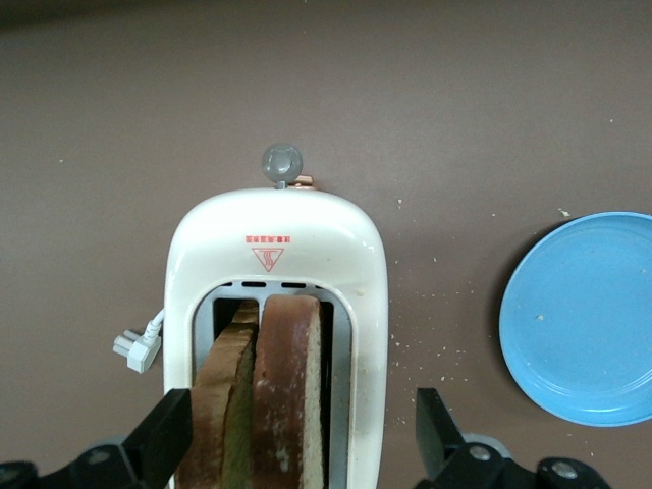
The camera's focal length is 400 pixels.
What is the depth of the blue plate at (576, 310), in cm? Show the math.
Physical span: about 18.7 cm
Opposite edges: (576, 220), (576, 422)
Span in the image = 422 - 220 = 202 px
Distance from the camera = focal length * physical span / span in the image = 400 * 18.7 / 202 = 37.0 cm
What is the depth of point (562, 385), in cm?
37.4
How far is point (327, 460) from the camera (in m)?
0.233
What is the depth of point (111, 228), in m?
0.373
